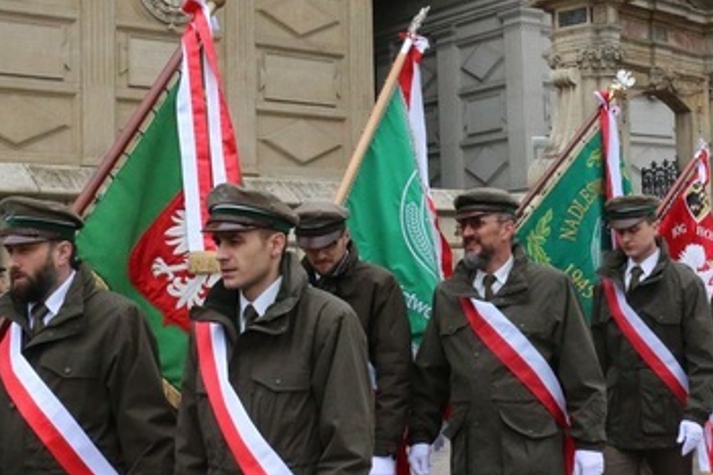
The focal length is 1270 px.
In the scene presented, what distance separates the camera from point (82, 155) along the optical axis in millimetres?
18844

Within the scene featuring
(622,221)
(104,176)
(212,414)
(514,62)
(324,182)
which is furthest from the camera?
(514,62)

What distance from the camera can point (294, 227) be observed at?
480 centimetres

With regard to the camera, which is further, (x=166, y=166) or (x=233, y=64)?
(x=233, y=64)

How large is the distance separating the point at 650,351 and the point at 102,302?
311cm

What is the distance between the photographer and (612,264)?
678 cm

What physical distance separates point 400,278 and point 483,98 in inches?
722

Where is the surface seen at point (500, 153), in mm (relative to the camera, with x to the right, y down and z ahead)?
(2799, -1627, 24602)

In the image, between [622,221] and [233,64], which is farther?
[233,64]

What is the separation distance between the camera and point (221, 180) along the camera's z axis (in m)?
5.29

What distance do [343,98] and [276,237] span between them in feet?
56.4

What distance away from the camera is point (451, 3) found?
25728 millimetres

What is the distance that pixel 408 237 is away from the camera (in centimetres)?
705

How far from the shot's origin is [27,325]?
14.9 ft

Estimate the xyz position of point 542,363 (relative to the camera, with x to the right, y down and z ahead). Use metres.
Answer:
(0.81, 0.55, 5.52)

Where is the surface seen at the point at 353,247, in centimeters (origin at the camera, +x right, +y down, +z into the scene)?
(-1, 5, 621)

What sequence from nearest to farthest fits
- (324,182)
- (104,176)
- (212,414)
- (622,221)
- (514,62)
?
(212,414) → (104,176) → (622,221) → (324,182) → (514,62)

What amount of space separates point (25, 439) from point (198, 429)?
566mm

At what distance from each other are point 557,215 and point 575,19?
1236 cm

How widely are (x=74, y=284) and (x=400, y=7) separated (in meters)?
23.5

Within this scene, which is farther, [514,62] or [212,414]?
[514,62]

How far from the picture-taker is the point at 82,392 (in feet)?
14.6

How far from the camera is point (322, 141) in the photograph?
69.9 feet
